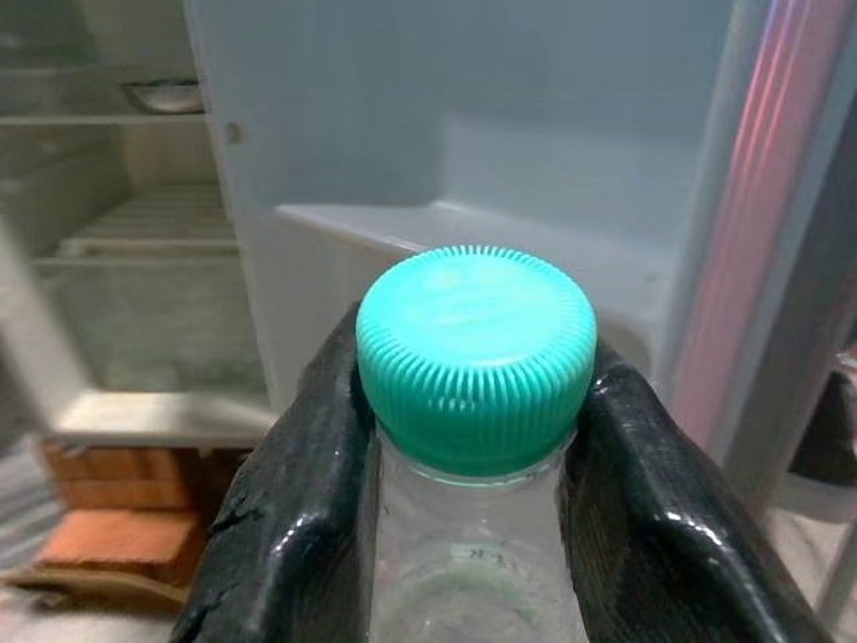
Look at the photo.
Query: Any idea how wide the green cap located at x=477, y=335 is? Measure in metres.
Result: 0.030 metres
